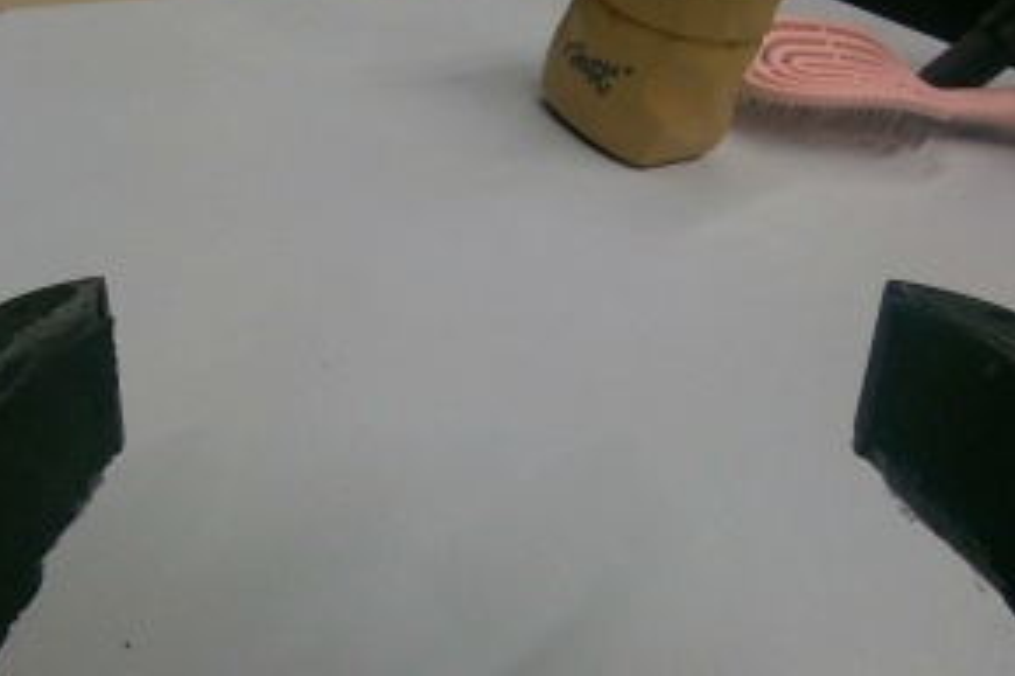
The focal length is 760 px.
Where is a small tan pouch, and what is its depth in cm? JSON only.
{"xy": [670, 19], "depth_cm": 28.5}
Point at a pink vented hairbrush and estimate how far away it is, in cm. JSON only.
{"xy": [831, 89], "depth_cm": 36.7}
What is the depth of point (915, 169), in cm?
37.3
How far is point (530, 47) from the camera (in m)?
0.411
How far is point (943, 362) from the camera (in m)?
0.078
